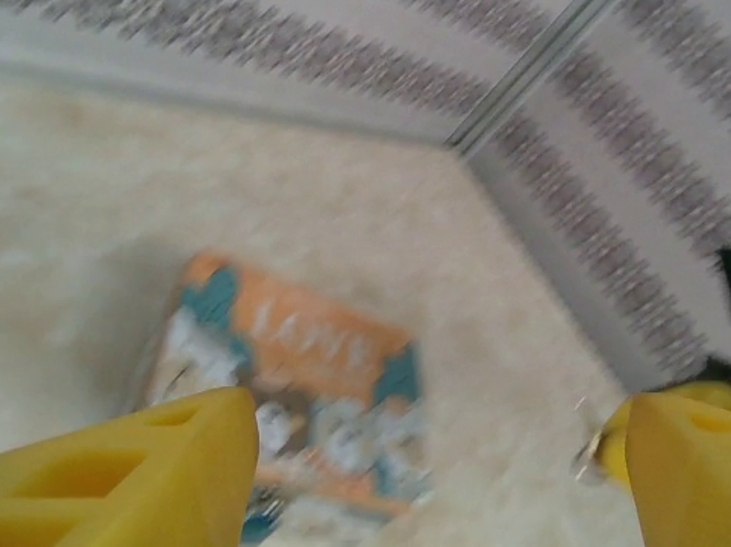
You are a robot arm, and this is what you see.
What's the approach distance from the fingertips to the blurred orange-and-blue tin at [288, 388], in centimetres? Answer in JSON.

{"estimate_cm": 19.1}

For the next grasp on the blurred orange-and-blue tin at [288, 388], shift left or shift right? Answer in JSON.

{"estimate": "left"}

